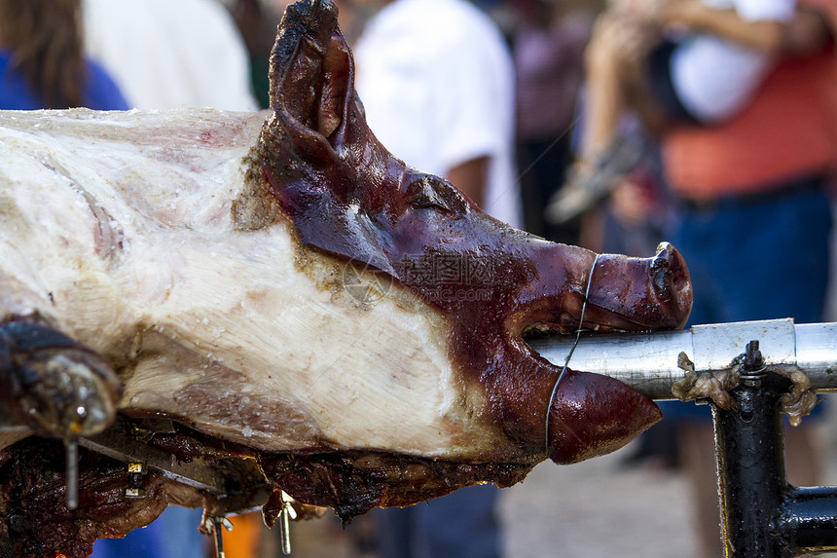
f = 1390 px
### how long the thin metal wire is?
15.0 centimeters

### What depth would a depth sensor at the camera report for the thin metal wire?
102.5 centimeters

